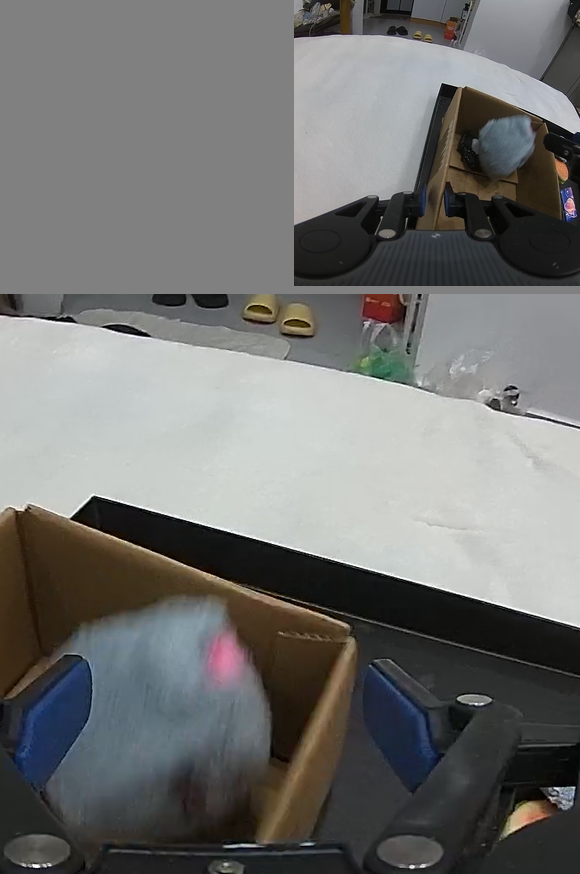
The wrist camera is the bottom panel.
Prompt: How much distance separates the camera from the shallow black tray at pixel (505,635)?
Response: 31.1cm or so.

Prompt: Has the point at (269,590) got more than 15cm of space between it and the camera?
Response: Yes.

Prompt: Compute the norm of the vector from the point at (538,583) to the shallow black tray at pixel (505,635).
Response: Roughly 8.9cm.

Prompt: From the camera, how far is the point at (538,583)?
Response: Estimated at 38.1cm.

